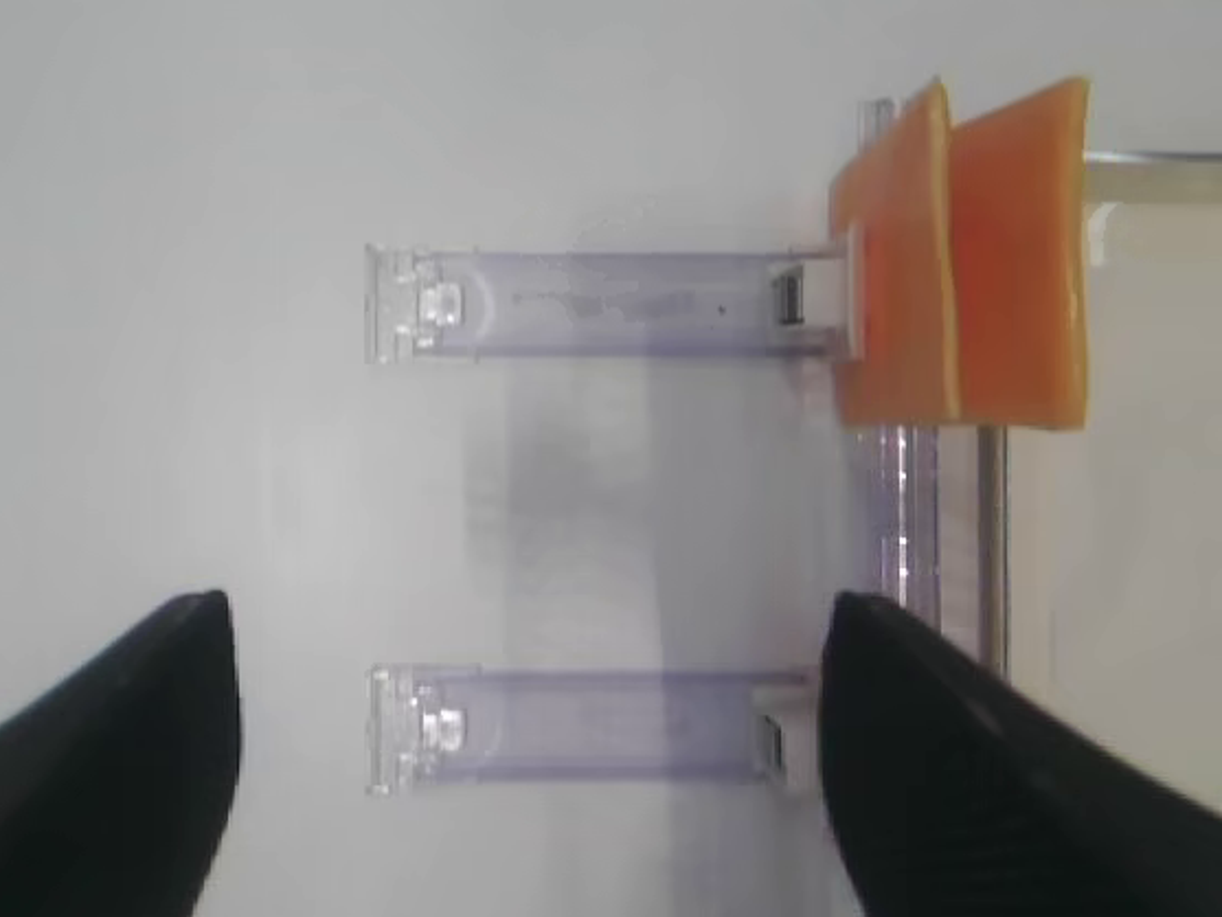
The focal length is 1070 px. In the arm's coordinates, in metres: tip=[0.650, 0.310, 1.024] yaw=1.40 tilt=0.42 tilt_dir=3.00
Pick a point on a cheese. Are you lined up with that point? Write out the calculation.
Cheese: at (962, 257)
Going straight down, the gripper lands at: (528, 504)
Gap right in the picture ≈ 0.116 m
Gap up in the picture ≈ 0.070 m
Picture right, in the arm's axes = (cos(yaw), sin(yaw)) = (cos(1.40), sin(1.40)) = (0.170, 0.985)
Picture up, in the arm's axes = (-sin(yaw), cos(yaw)) = (-0.985, 0.170)
Move = gap right * picture right + gap up * picture up = 0.116 * (0.170, 0.985) + 0.070 * (-0.985, 0.170) = (-0.049, 0.126) m
Target = tip + move = (0.650, 0.310) + (-0.049, 0.126) = (0.601, 0.436) m
Length of the move = sqrt((-0.049)^2 + 0.126^2) = 0.135 m
Lined up (within 0.02 m)? 0.135 >= 0.02, so no
